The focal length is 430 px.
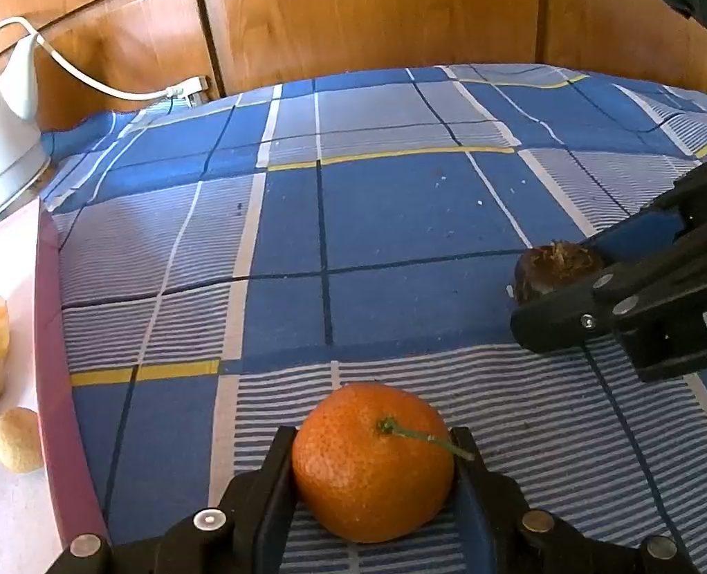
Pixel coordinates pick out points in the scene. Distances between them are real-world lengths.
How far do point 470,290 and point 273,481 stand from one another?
0.114 meters

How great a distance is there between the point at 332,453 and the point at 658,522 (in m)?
0.101

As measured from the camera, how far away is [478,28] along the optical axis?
425 mm

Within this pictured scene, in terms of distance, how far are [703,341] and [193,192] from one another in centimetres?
26.7

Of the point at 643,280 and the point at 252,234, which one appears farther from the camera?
the point at 252,234

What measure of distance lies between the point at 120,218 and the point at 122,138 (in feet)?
0.635

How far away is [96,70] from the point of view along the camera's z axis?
1.291 ft

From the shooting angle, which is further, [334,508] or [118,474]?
[118,474]

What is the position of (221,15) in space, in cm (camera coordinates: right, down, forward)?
(-14.9, -30.6, 38.8)

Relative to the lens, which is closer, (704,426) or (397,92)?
(704,426)

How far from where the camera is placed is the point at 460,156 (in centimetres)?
26.2

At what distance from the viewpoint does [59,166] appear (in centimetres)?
36.5

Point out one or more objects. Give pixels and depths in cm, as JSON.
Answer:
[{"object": "orange tangerine", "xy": [373, 460], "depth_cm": 8.6}, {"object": "pink-rimmed white tray", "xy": [50, 331], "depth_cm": 14.8}]

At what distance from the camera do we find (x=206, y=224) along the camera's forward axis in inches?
8.86

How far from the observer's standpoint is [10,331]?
174 mm

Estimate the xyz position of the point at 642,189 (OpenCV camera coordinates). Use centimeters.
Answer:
(18.7, -6.9, 22.7)

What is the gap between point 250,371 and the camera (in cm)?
14.8

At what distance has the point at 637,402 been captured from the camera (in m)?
0.120
